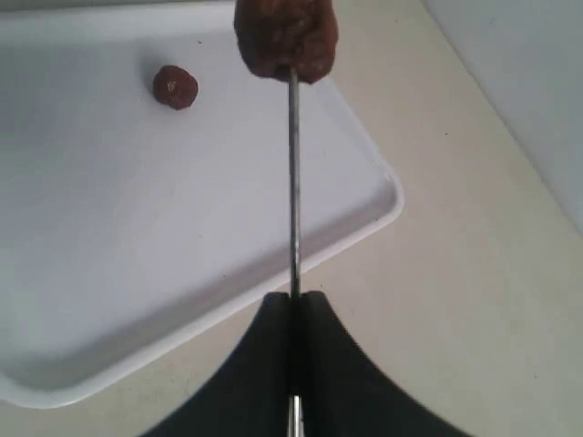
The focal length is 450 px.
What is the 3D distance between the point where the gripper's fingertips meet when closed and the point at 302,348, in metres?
0.022

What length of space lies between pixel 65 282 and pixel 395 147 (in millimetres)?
249

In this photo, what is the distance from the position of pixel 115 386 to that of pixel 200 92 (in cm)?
17.4

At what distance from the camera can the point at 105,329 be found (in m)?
0.197

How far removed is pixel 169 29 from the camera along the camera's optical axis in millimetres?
294

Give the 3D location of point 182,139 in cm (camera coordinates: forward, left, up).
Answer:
(26.0, 6.2, 3.6)

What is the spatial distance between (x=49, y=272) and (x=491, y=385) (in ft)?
0.854

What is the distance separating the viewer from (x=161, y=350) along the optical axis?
0.197 metres

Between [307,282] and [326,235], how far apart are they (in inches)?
1.36

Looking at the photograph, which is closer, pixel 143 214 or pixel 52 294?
pixel 52 294

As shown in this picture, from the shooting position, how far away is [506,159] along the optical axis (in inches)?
16.35

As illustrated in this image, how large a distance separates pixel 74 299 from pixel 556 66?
41.4 cm

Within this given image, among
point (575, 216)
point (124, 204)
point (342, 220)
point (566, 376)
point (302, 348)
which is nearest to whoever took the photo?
point (302, 348)

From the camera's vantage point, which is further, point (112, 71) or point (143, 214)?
point (112, 71)

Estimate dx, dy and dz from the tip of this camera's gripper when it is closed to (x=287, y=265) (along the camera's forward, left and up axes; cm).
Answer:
(13.2, 0.3, -0.3)

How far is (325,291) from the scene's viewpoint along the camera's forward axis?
10.22 inches

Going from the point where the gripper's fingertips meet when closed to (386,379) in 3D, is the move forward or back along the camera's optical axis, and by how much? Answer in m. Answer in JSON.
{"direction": "back", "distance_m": 0.043}

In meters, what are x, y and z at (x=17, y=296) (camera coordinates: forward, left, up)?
(0.188, 0.113, -0.039)

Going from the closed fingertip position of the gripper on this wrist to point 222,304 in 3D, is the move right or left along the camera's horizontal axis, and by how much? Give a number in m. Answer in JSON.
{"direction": "left", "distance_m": 0.035}

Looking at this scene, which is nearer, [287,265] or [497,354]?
[287,265]

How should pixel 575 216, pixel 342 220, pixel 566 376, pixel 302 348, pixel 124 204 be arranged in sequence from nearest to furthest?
1. pixel 302 348
2. pixel 124 204
3. pixel 342 220
4. pixel 566 376
5. pixel 575 216

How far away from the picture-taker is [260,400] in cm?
7.0

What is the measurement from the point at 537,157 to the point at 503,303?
17.4cm

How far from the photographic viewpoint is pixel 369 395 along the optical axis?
0.235 feet

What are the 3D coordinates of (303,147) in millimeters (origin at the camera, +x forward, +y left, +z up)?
(302, -9, 36)

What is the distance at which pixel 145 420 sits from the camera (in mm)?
190

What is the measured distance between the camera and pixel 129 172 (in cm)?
23.6
